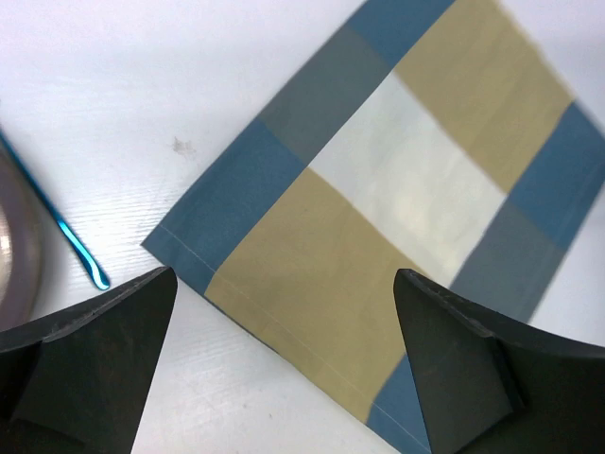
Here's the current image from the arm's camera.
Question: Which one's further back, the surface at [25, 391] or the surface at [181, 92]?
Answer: surface at [181, 92]

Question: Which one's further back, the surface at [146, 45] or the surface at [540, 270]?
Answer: surface at [540, 270]

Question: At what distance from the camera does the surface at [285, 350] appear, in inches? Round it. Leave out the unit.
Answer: 13

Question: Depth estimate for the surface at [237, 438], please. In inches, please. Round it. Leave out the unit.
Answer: 12

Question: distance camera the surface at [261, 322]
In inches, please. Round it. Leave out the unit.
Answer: 13

